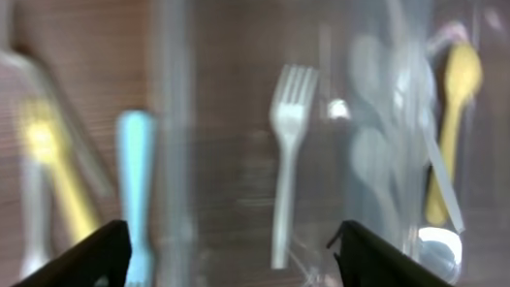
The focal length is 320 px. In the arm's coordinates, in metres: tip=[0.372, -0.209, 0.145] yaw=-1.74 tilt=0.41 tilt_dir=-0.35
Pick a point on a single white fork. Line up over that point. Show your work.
Single white fork: at (287, 162)
Spot straight below the gripper: (219, 154)
Gap right in the picture: about 0.056 m
Gap up in the picture: about -0.007 m
Picture right, in the arm's axes = (cos(yaw), sin(yaw)) = (cos(-1.74), sin(-1.74)) = (-0.168, -0.986)
Picture up, in the arm's axes = (-sin(yaw), cos(yaw)) = (0.986, -0.168)
Move = gap right * picture right + gap up * picture up = 0.056 * (-0.168, -0.986) + (-0.007) * (0.986, -0.168) = (-0.016, -0.054) m
New position = tip + move = (0.372, -0.209) + (-0.016, -0.054) = (0.356, -0.263) m
Distance to move = sqrt((-0.016)^2 + (-0.054)^2) = 0.056 m
Lined up before moving (within 0.02 m)? 0.056 >= 0.02, so no
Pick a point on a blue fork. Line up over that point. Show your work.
Blue fork: at (136, 190)
Spot straight below the gripper: (219, 154)
Gap right in the picture: about -0.067 m
Gap up in the picture: about -0.030 m
Picture right, in the arm's axes = (cos(yaw), sin(yaw)) = (cos(-1.74), sin(-1.74)) = (-0.168, -0.986)
Picture up, in the arm's axes = (-sin(yaw), cos(yaw)) = (0.986, -0.168)
Move = gap right * picture right + gap up * picture up = -0.067 * (-0.168, -0.986) + (-0.030) * (0.986, -0.168) = (-0.018, 0.071) m
New position = tip + move = (0.372, -0.209) + (-0.018, 0.071) = (0.354, -0.138) m
Distance to move = sqrt((-0.018)^2 + 0.071^2) = 0.073 m
Lined up before moving (within 0.02 m)? 0.073 >= 0.02, so no
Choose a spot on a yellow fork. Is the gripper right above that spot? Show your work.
Yellow fork: at (53, 162)
Spot straight below the gripper: (219, 154)
Gap right in the picture: about -0.131 m
Gap up in the picture: about -0.007 m
Picture right, in the arm's axes = (cos(yaw), sin(yaw)) = (cos(-1.74), sin(-1.74)) = (-0.168, -0.986)
Picture up, in the arm's axes = (-sin(yaw), cos(yaw)) = (0.986, -0.168)
Move = gap right * picture right + gap up * picture up = -0.131 * (-0.168, -0.986) + (-0.007) * (0.986, -0.168) = (0.015, 0.130) m
New position = tip + move = (0.372, -0.209) + (0.015, 0.130) = (0.387, -0.079) m
Distance to move = sqrt(0.015^2 + 0.130^2) = 0.131 m
Lined up (within 0.02 m)? 0.131 >= 0.02, so no
